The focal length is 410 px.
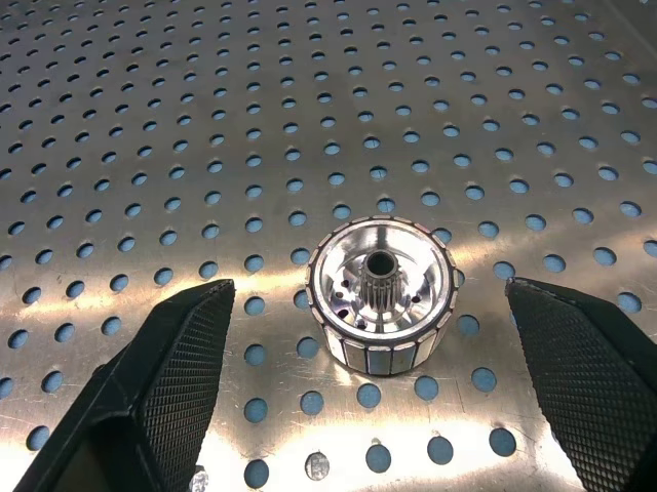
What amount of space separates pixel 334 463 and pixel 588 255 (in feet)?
0.42

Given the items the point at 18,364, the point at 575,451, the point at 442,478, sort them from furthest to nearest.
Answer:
the point at 18,364 → the point at 442,478 → the point at 575,451

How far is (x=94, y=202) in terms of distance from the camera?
0.20 m

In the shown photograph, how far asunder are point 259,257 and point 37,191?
0.13m

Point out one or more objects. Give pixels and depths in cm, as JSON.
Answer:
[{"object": "lone metal roller", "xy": [381, 293], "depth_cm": 12.6}]

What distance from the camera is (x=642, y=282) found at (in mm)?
156

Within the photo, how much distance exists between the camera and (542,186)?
183mm

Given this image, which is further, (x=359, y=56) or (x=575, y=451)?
(x=359, y=56)

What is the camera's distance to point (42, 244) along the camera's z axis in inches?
7.51

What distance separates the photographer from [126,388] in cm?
6.0

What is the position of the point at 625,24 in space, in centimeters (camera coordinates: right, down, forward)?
(17.5, -12.7, 23.2)

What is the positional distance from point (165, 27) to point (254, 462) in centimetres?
28.7

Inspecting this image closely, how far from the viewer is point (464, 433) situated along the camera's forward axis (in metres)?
0.13

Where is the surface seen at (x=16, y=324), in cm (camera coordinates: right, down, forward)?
(-12.8, 3.4, 16.9)

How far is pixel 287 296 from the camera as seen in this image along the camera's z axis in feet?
0.54

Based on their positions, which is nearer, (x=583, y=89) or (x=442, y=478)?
(x=442, y=478)

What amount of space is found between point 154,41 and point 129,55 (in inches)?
0.78

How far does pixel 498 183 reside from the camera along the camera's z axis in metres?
0.18
